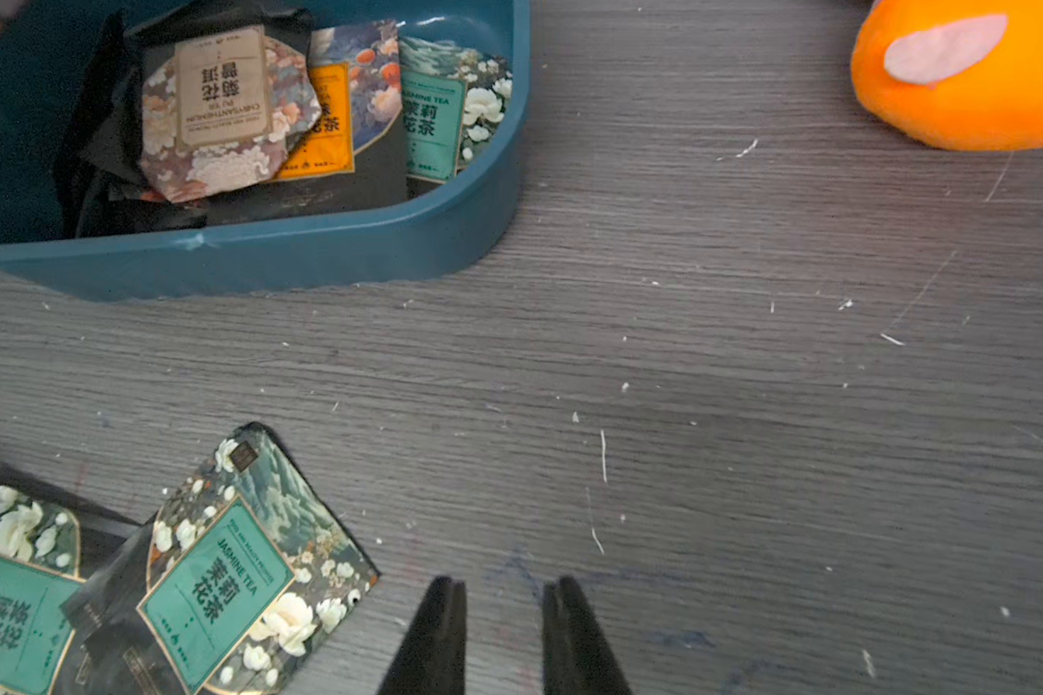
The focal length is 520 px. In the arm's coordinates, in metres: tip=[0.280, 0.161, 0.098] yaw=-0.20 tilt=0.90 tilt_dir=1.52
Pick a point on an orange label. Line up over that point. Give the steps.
Orange label: at (324, 151)
Going straight down, the gripper lands at: (569, 581)
Offset right in the image ≈ -0.089 m
Offset up in the image ≈ 0.143 m
Image right, in the arm's axes = (cos(yaw), sin(yaw)) = (cos(-0.20), sin(-0.20)) = (0.980, -0.199)
Image up, in the arm's axes = (-sin(yaw), cos(yaw)) = (0.199, 0.980)
Move = offset right · image right + offset up · image up = -0.089 · (0.980, -0.199) + 0.143 · (0.199, 0.980) = (-0.059, 0.158) m
Goal = tip + move = (0.280, 0.161) + (-0.059, 0.158) = (0.221, 0.319) m
Distance to move = √((-0.059)² + 0.158²) = 0.169 m
Lined up before moving (within 0.02 m)? 0.169 ≥ 0.02, so no
